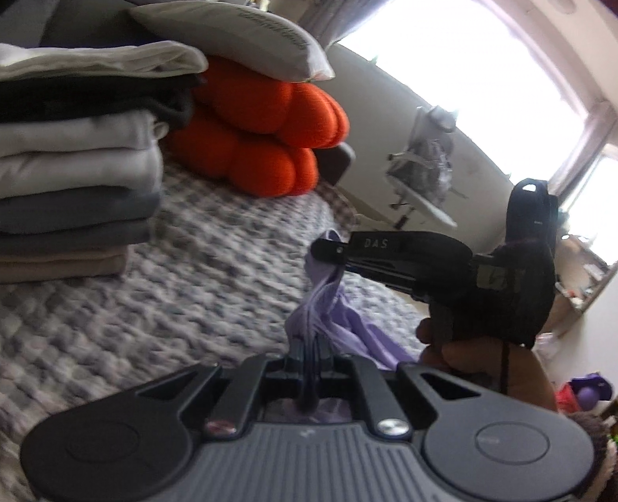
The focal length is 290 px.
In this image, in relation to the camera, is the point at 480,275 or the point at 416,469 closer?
the point at 416,469

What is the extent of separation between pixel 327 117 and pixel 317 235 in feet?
0.77

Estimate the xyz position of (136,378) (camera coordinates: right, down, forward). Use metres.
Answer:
(-0.135, 0.097, 0.186)

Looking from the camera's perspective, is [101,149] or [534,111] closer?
[101,149]

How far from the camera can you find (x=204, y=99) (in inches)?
18.45

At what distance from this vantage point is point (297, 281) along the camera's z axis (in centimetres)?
40.3

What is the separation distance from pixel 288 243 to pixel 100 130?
1.093ft

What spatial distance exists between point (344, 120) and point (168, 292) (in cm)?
53.3

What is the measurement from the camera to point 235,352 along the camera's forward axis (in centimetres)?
26.1

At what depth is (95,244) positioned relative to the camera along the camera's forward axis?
204 millimetres

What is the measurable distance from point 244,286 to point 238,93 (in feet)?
1.11

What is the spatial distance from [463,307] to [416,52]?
2513 millimetres

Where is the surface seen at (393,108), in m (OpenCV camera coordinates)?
(0.662, -1.133, 2.076)

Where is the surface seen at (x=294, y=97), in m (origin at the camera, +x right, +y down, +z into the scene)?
(-0.025, -0.281, 0.488)

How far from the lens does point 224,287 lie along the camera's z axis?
325 millimetres

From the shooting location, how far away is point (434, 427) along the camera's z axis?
0.06 metres

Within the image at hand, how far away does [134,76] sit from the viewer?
0.478ft

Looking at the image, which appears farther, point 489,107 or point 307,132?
point 489,107

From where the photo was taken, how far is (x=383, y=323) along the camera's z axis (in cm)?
40.3

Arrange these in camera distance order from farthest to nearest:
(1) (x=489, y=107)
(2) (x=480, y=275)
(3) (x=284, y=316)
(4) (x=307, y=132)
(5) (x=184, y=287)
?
(1) (x=489, y=107), (4) (x=307, y=132), (3) (x=284, y=316), (5) (x=184, y=287), (2) (x=480, y=275)

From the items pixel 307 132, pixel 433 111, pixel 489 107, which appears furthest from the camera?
pixel 489 107

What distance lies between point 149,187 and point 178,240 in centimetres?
13.6

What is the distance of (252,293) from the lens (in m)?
0.34
